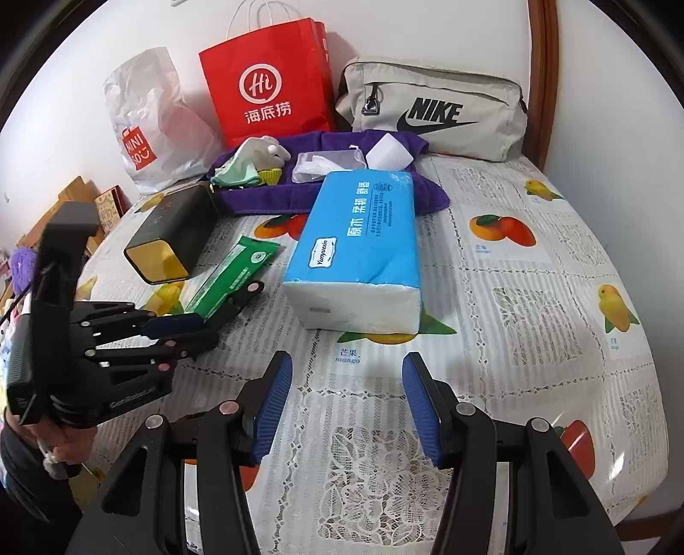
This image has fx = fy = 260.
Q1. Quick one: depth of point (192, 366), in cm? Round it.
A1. Close to 19 centimetres.

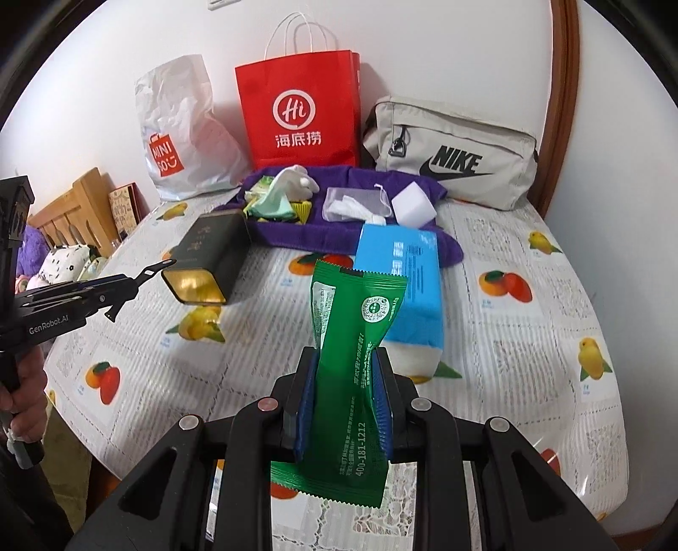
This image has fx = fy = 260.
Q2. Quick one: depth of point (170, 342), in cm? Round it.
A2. Close to 26 centimetres.

